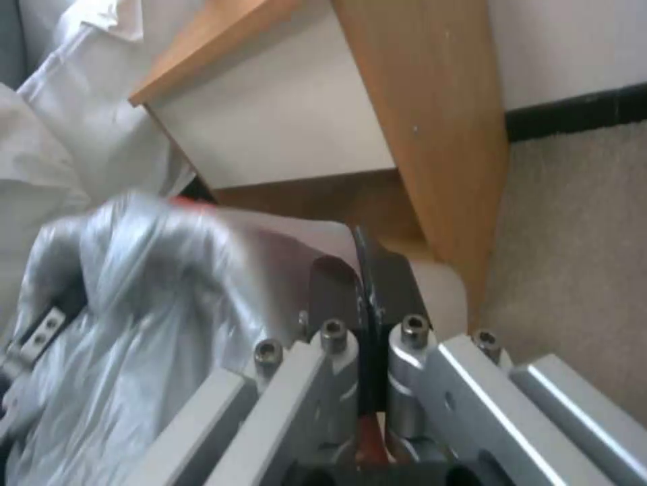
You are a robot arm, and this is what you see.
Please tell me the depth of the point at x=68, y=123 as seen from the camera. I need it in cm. Approximately 50.0 cm
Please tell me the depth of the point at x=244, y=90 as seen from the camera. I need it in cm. Approximately 37.1 cm
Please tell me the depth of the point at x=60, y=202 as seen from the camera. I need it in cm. Approximately 43.9 cm
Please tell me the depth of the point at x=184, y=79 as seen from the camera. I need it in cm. Approximately 40.9 cm
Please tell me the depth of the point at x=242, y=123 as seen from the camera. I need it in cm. Approximately 41.4 cm
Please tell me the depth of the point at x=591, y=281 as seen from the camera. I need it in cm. Approximately 45.3 cm
